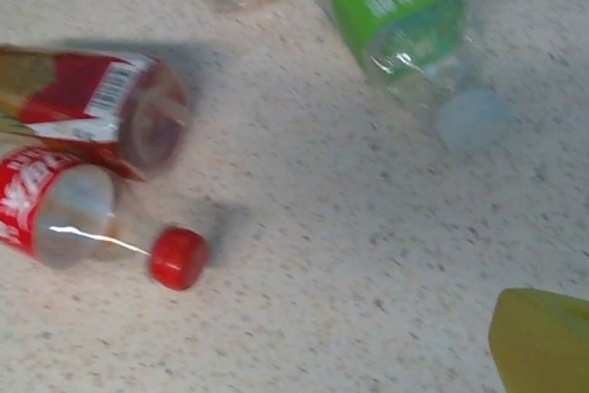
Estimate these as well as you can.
Of the bottle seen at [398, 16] and the red cap seen at [180, 254], the narrower object in reality is the red cap.
To place the red cap seen at [180, 254] at the bottle, the robot would have to move it horizontally to the right in the image.
In this shot, the vertical image direction of the red cap seen at [180, 254] with respect to the bottle is down.
